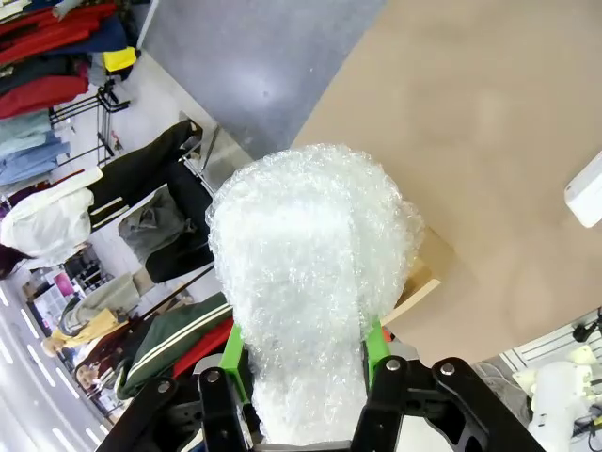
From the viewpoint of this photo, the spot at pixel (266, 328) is 0.12 metres away.
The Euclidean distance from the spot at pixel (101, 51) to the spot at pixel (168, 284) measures 2.54 metres.
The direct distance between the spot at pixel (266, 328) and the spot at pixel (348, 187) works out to 0.06 metres.
